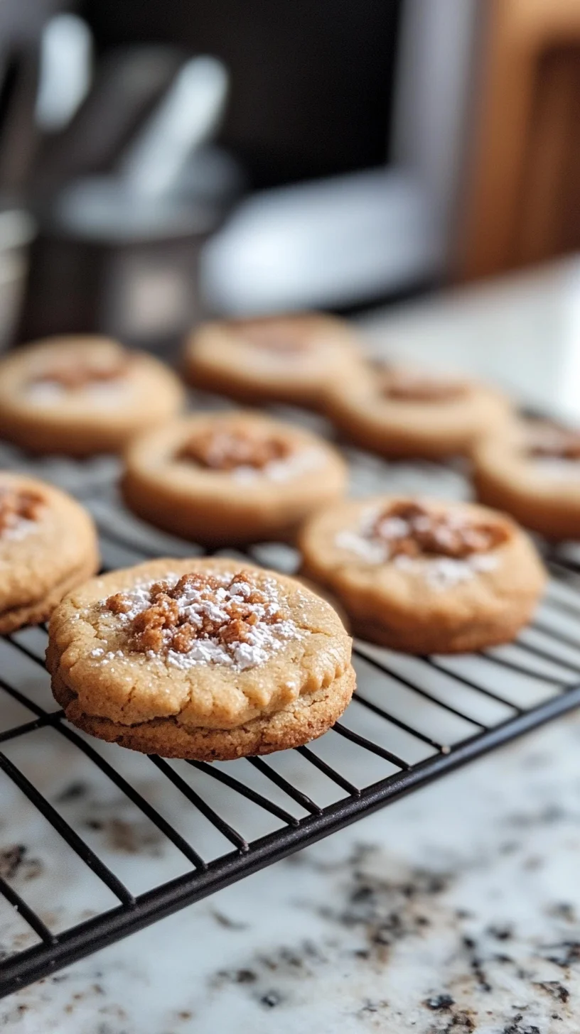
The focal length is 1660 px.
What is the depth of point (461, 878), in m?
0.406
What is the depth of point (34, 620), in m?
0.433
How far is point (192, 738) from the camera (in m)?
0.372
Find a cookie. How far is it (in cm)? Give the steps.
Pixel: (200, 660)
Edge pixels: (49, 650), (353, 670)
Size in the image = √((353 - 49)² + (670 - 650)²) = 305 px
True size ≈ 7.0 cm
Depth = focal length · true size / size in the image = 1660 · 7.0 / 305 = 38.1 cm
